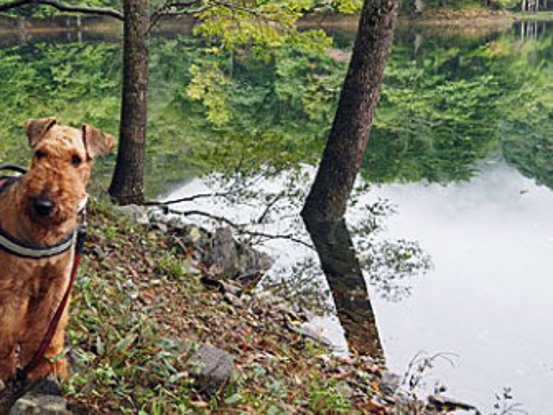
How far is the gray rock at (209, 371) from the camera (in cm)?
278.9
